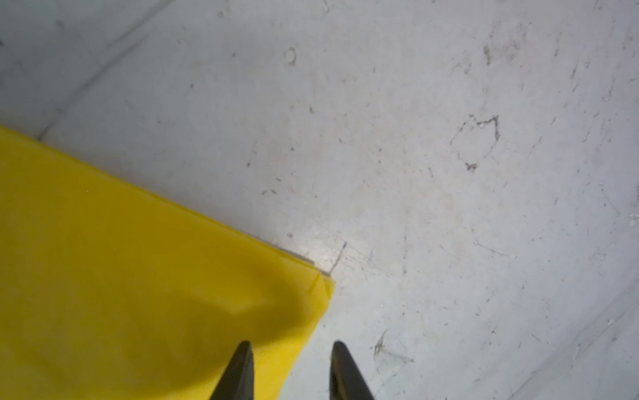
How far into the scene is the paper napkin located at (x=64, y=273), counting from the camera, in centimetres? Maybe 7.4 centimetres.
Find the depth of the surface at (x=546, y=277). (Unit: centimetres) About 16.7 centimetres from the camera.
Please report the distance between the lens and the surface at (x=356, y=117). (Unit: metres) I'd say 0.100 metres.
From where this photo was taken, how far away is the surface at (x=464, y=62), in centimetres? Its depth is about 11.2 centimetres.
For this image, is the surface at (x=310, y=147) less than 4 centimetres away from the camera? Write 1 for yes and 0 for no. 0
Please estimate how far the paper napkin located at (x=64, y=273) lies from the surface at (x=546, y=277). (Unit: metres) About 0.210 metres.
